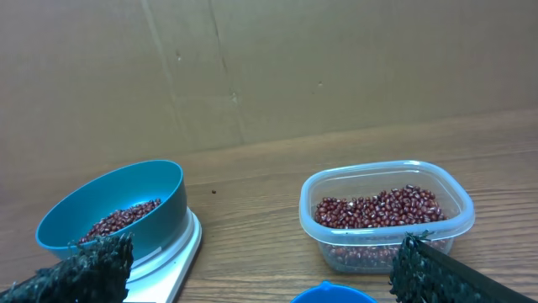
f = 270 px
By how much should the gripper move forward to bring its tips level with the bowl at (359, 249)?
11.9 cm
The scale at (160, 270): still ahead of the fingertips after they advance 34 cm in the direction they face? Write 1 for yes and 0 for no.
0
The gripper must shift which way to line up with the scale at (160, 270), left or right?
Left
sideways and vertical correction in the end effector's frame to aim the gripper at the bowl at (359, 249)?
8.4 cm right; 11.6 cm down
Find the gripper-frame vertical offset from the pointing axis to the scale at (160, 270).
18.3 cm down
